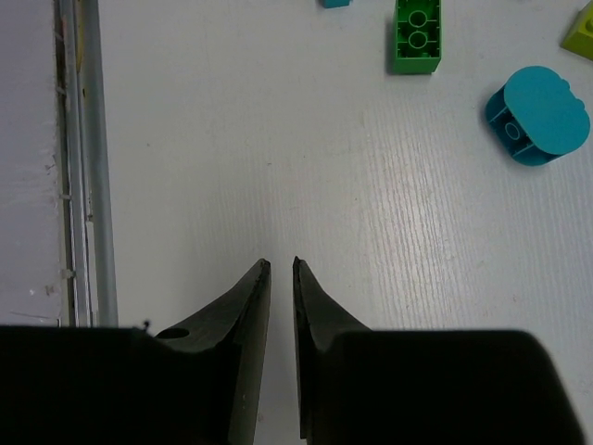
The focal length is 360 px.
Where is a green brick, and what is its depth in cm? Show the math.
Location: (417, 19)
Edges: (392, 37), (440, 37)
Size in pixels = 440 - 392 = 48 px
True size ≈ 3.4 cm
Depth = focal length * true size / size in pixels = 360 * 3.4 / 48 = 25.5 cm
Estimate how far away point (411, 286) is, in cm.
26.3
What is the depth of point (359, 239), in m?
0.270
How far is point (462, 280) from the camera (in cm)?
26.0
